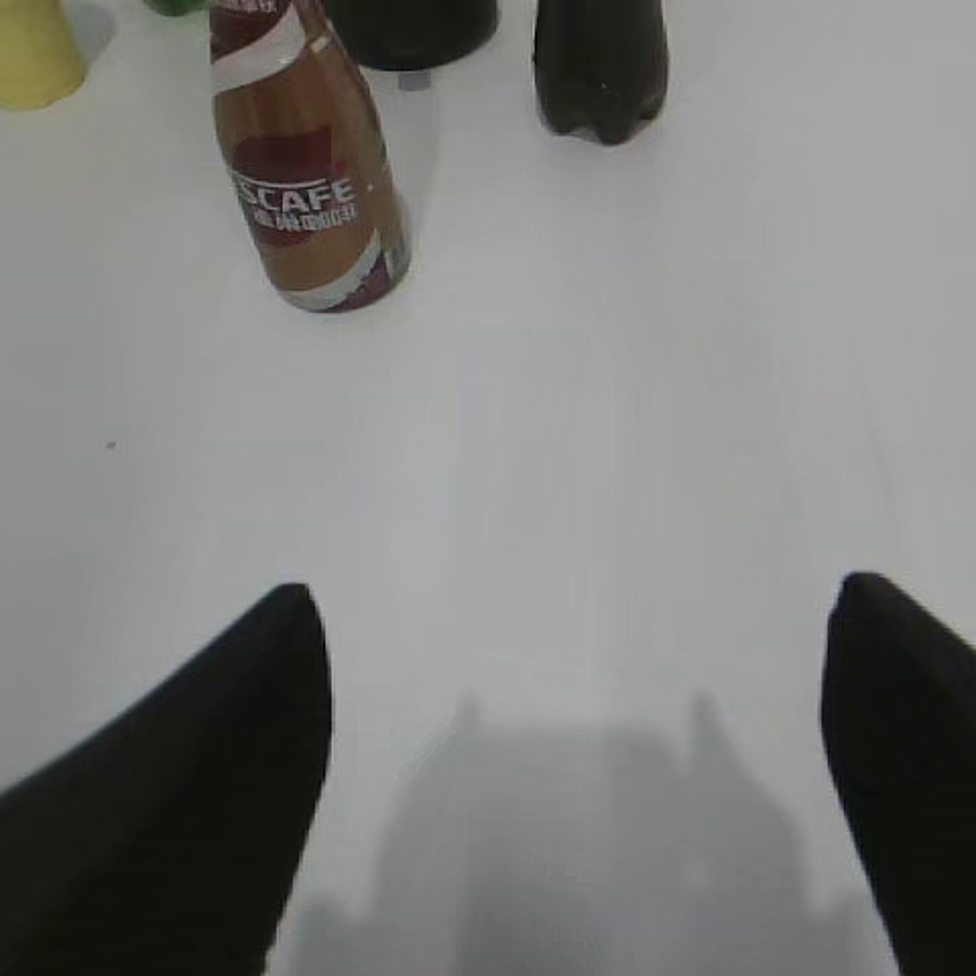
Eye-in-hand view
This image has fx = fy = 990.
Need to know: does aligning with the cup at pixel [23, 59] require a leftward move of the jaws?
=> Yes.
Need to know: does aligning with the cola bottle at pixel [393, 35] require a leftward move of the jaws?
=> Yes.
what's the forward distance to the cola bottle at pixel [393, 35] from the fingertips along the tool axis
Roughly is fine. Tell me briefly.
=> About 15 in, forward only.
